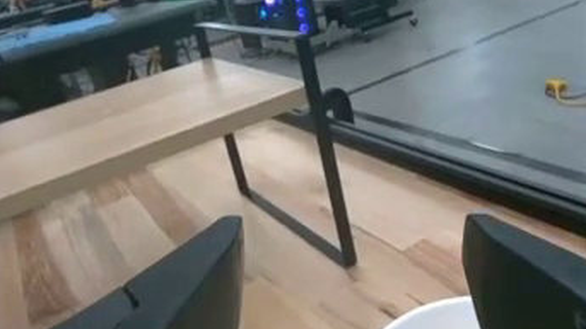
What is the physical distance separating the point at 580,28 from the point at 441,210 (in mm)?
3816

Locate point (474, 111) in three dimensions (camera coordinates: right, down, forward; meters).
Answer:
(0.932, -0.274, 2.823)

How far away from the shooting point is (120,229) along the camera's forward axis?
22.11 inches

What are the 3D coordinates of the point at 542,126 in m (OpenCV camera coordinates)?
(1.144, -0.173, 2.511)

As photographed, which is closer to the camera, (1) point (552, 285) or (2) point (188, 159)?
(1) point (552, 285)

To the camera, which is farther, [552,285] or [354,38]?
[354,38]

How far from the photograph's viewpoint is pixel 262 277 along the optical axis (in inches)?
17.11

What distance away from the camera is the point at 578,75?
116.73 inches

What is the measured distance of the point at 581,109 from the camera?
8.514 feet

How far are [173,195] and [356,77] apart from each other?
323.1 cm

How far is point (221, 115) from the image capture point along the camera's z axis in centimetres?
34.4

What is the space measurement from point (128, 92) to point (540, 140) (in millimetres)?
2322

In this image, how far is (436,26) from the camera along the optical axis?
447.6 centimetres

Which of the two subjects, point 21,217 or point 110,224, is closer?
point 110,224

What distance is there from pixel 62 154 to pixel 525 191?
1.107 ft

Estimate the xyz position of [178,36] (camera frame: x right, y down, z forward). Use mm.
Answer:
(-277, -311, 1329)

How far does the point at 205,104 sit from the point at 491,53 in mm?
3564

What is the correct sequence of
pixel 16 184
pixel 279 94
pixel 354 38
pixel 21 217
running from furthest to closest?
1. pixel 354 38
2. pixel 21 217
3. pixel 279 94
4. pixel 16 184

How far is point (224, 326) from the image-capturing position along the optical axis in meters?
0.091

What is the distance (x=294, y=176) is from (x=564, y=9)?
4.313 meters

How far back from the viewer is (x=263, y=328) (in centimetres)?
38.0

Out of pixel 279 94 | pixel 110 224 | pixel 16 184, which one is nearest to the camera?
pixel 16 184

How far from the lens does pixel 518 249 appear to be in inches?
3.36
